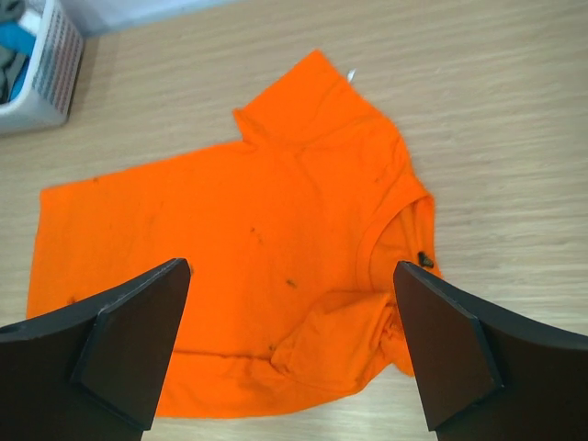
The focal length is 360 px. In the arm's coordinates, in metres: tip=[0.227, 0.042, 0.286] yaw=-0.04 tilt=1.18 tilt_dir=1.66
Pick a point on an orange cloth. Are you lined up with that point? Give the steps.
Orange cloth: pixel (292, 220)
Spot straight below the gripper: (362, 301)
Error right in the picture ≈ -0.087 m
Error up in the picture ≈ 0.106 m
Picture right, in the arm's axes = (cos(yaw), sin(yaw)) = (cos(-0.04), sin(-0.04)) = (0.999, -0.040)
Picture up, in the arm's axes = (-sin(yaw), cos(yaw)) = (0.040, 0.999)
Move = error right × picture right + error up × picture up = -0.087 × (0.999, -0.040) + 0.106 × (0.040, 0.999) = (-0.083, 0.109) m
Goal = tip + move = (0.227, 0.042) + (-0.083, 0.109) = (0.144, 0.151) m
Length of the move = √((-0.083)² + 0.109²) = 0.137 m
Lined up (within 0.02 m)? 0.137 ≥ 0.02, so no
